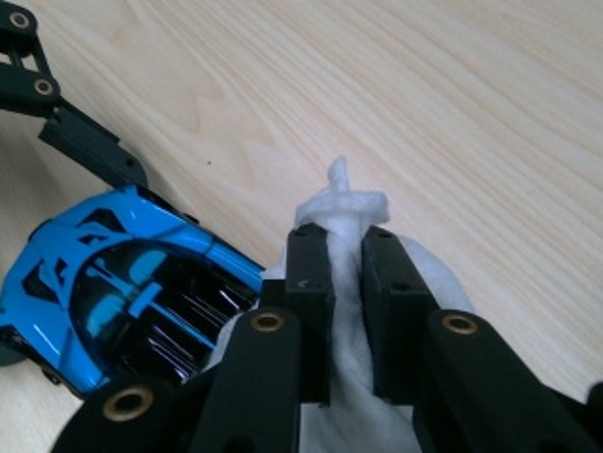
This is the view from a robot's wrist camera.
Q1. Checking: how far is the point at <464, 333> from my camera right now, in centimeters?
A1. 6.5 cm or so.

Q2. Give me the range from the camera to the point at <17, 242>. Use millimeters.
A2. Close to 165 mm.

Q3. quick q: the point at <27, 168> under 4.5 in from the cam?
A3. no

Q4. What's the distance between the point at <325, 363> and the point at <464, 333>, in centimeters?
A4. About 2.5 cm apart.

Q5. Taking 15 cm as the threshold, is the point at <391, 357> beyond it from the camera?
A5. no

